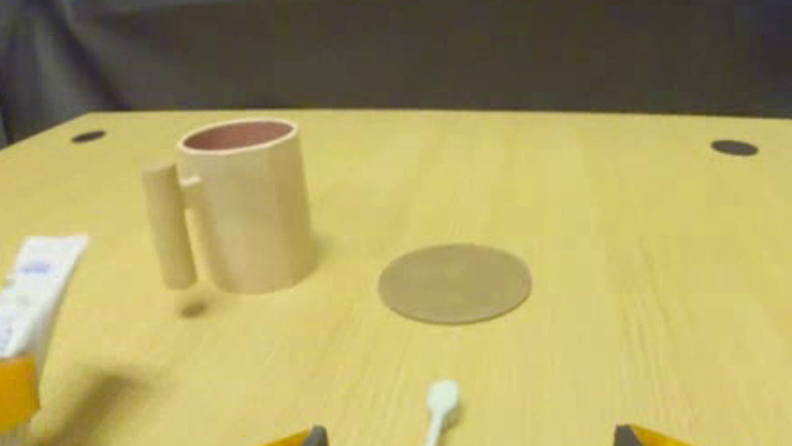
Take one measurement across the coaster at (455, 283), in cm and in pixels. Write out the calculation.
True span ≈ 8.8 cm
Edge pixels: (379, 284), (530, 284)
Span in the image = 530 - 379 = 151 px
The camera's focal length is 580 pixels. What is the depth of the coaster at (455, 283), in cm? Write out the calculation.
Distance = focal length × true span / span in the image = 580 × 8.8 / 151 = 33.8 cm
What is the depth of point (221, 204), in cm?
29.0
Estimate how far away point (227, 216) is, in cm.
29.3
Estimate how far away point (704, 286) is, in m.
0.310
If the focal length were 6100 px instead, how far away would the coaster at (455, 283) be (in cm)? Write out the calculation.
Distance = focal length × true span / span in the image = 6100 × 8.8 / 151 = 355.5 cm
